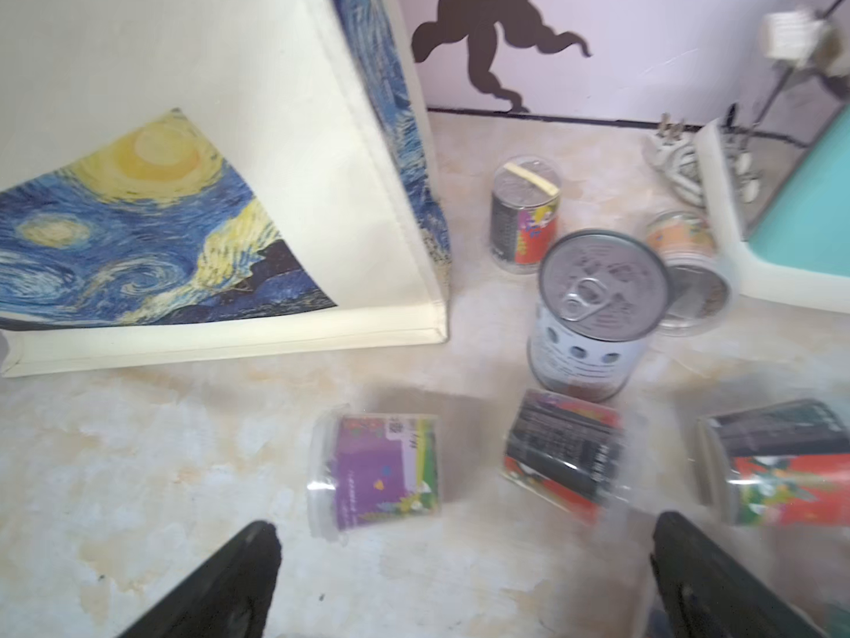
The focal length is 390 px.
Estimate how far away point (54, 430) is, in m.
0.29
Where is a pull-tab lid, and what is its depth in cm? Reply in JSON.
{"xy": [605, 279], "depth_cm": 22.8}
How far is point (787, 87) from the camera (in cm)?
24.7
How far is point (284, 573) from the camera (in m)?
0.23
